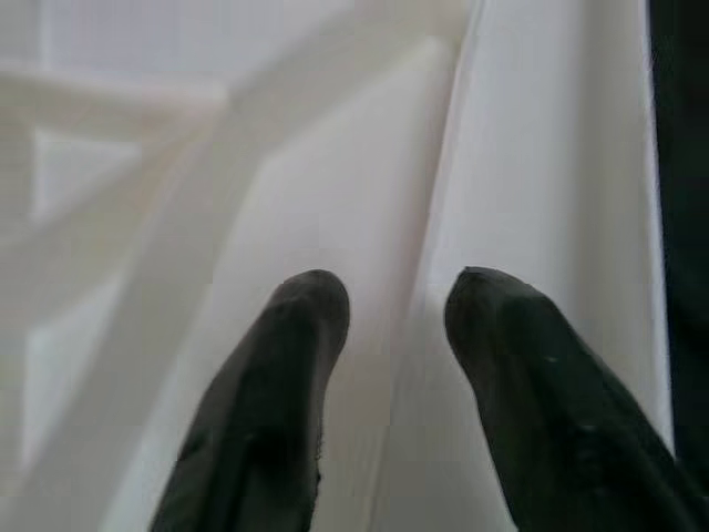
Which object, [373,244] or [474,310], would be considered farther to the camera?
[373,244]

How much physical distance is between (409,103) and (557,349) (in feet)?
0.383

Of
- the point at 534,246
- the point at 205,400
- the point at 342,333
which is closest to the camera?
the point at 205,400

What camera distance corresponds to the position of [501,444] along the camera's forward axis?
70mm

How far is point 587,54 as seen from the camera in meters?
0.151

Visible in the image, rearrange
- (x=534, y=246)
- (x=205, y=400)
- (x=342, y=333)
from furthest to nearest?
(x=534, y=246) → (x=342, y=333) → (x=205, y=400)

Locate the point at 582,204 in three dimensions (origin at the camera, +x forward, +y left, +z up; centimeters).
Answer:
(13.3, -6.7, 1.7)

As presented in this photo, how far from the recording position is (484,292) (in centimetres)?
8.3

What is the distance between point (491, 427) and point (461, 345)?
0.064 ft

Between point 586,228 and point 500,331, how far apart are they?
0.072 m

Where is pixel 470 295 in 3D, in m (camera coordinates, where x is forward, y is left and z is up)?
(0.088, -0.022, -0.006)

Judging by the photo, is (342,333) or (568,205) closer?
(342,333)

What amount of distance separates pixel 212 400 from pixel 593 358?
2.14 inches

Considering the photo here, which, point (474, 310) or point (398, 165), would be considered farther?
point (398, 165)

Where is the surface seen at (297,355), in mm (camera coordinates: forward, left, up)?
(67, 8, -14)

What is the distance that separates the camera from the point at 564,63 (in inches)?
5.97

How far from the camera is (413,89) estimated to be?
0.160 metres

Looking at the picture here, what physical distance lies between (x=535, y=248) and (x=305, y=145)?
8.3 centimetres

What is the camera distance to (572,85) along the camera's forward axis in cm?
14.9

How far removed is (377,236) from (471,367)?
0.202 ft

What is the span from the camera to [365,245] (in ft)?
0.455

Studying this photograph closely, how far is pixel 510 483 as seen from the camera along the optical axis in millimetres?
67

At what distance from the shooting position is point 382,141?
15.4cm
